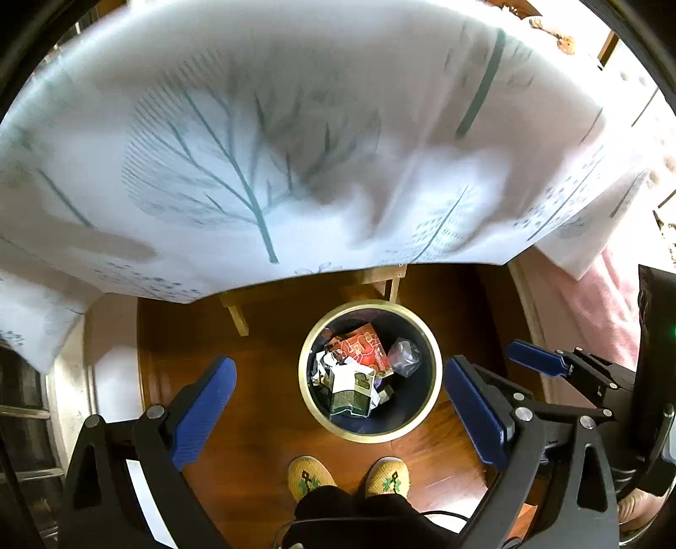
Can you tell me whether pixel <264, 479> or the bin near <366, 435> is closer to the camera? The bin near <366, 435>
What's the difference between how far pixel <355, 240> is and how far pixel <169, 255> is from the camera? Approximately 0.033 meters
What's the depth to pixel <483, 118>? Approximately 0.075 meters
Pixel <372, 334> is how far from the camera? Approximately 0.492 meters
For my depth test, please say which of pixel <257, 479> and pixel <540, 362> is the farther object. Pixel <257, 479>
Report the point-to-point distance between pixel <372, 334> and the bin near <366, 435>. Approximately 0.195 meters
